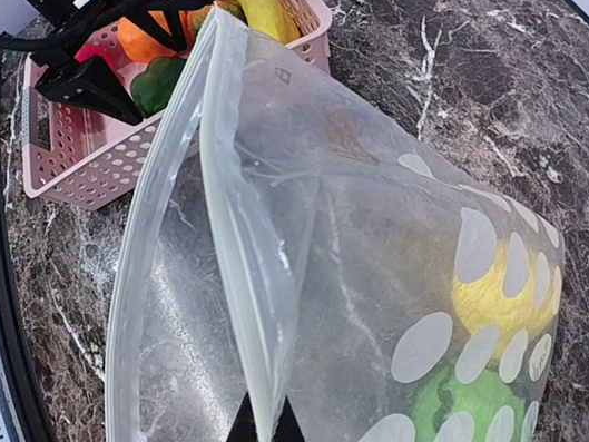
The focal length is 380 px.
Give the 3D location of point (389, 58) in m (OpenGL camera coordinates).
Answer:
(0.090, 0.149, -0.325)

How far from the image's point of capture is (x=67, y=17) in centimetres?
20.1

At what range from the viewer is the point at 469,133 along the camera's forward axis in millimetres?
292

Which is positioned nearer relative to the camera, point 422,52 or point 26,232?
point 422,52

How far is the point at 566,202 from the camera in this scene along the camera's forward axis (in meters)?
0.260

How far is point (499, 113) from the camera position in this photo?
29.0 centimetres

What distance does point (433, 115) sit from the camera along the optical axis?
0.992 feet

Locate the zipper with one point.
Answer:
(127,263)

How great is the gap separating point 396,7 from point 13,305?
0.533 meters

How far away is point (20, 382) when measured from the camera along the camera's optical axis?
12.75 inches

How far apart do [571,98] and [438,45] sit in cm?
13.8

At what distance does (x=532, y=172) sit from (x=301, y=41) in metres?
0.211

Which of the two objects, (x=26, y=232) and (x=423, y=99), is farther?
(x=26, y=232)

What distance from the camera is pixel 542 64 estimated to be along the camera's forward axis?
11.44 inches

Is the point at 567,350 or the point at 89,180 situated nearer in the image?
the point at 567,350

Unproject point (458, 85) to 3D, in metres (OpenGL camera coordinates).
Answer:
(0.147, 0.119, -0.304)

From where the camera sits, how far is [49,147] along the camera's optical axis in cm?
31.7

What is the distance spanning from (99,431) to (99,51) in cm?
40.9
